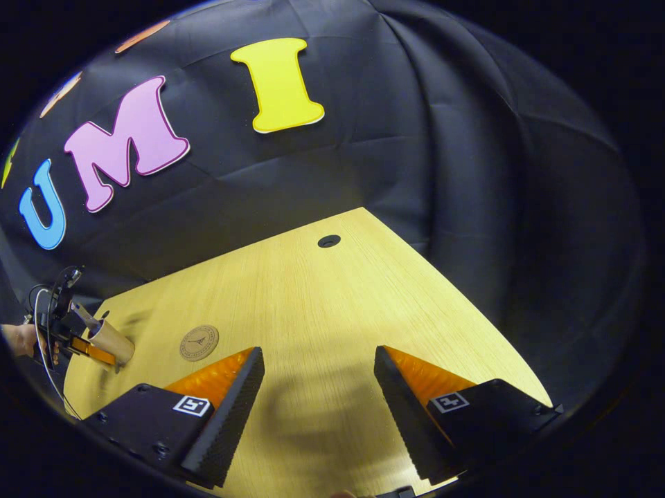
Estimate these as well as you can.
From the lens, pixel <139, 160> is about 13.2 inches away.
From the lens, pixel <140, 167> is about 13.6 inches away.
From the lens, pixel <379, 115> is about 17.0 inches away.
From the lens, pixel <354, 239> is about 18.2 inches away.
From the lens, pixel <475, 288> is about 22.6 inches away.
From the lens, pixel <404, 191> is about 22.1 inches away.
